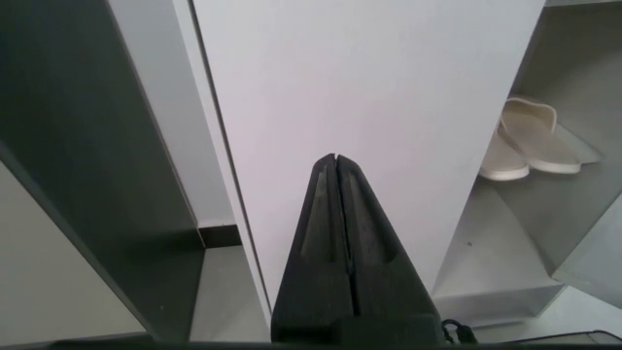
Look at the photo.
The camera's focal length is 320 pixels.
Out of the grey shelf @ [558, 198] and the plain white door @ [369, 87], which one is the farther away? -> The grey shelf.
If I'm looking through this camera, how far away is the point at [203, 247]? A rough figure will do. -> Its depth is about 29 inches.
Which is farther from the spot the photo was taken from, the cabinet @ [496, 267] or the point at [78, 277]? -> The cabinet @ [496, 267], it's more distant.
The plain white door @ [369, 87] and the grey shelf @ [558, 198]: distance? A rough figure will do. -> approx 17 inches
